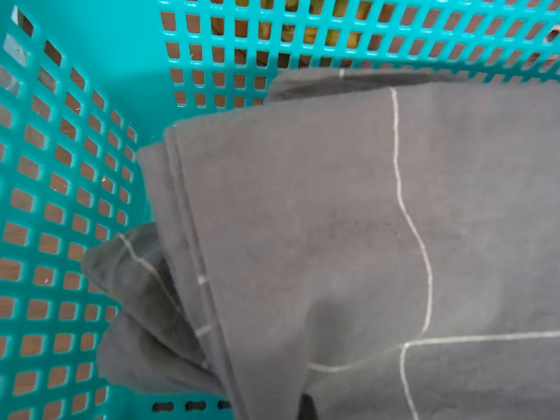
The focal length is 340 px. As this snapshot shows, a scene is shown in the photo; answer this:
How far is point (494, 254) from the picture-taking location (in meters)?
0.110

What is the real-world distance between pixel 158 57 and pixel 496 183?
15.0 centimetres

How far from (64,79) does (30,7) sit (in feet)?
0.082

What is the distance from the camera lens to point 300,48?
5.82 inches

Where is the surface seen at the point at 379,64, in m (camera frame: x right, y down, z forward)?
(0.046, -0.063, 0.154)

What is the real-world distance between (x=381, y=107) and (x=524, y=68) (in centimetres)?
9.4

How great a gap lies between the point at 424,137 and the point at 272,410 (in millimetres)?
94

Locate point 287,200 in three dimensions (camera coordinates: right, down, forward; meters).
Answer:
(0.003, -0.003, 0.111)

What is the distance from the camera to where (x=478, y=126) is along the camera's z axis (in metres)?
0.121

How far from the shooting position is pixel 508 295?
0.107 m

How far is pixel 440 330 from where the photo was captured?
10.7 centimetres

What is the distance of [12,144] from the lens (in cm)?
10.6

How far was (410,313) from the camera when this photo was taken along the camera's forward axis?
0.107 metres

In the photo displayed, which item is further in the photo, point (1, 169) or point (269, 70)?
point (269, 70)

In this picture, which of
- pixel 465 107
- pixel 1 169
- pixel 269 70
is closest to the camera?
pixel 1 169

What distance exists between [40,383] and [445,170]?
16.2cm

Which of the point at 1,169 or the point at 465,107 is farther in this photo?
the point at 465,107

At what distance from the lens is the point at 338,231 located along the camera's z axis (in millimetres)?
109

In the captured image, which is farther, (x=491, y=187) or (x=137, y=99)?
(x=137, y=99)

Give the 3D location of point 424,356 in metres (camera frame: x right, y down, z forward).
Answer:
(0.045, 0.042, 0.106)

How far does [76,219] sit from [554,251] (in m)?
0.190

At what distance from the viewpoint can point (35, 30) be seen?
0.369 feet

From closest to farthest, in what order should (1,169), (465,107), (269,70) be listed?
(1,169)
(465,107)
(269,70)
